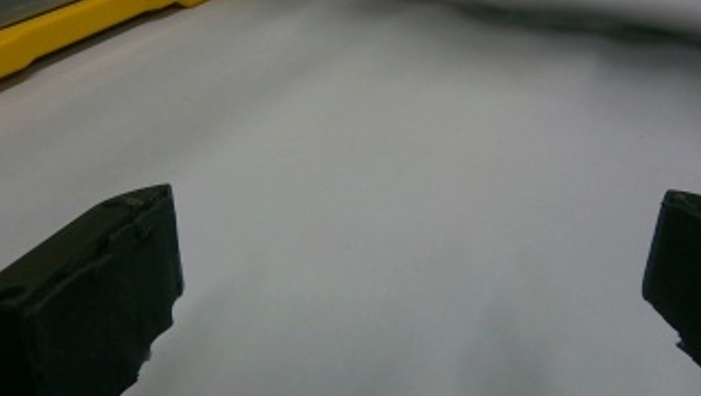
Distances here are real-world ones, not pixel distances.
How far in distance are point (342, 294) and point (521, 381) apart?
0.203ft

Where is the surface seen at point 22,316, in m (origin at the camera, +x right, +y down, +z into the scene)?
(-0.039, 0.014, 0.057)

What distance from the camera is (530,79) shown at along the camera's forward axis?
0.884ft

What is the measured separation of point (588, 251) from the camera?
0.581ft

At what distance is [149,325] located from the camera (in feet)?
0.278

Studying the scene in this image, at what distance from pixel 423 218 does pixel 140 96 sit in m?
0.164

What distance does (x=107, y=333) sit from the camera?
0.237ft

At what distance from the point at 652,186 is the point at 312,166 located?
152mm

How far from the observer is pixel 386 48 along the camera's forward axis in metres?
0.292

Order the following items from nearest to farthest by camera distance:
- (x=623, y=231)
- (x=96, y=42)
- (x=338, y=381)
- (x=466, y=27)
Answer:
(x=338, y=381) < (x=623, y=231) < (x=96, y=42) < (x=466, y=27)

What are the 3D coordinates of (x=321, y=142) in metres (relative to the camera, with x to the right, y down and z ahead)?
(-0.014, -0.026, 0.223)

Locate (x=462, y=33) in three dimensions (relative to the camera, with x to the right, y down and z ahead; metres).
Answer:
(0.076, -0.111, 0.312)

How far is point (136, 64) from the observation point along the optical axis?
27.4 cm

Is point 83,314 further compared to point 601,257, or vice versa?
point 601,257

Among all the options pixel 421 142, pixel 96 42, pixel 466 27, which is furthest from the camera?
pixel 466 27

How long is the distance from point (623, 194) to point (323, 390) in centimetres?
15.3

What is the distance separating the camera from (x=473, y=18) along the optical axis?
1.081ft

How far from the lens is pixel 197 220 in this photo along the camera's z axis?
0.610 feet

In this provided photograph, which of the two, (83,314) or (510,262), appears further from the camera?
(510,262)

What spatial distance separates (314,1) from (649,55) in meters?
0.232

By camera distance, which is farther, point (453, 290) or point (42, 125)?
point (42, 125)

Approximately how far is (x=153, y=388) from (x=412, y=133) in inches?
6.00

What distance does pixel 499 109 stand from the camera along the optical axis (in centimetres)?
24.6
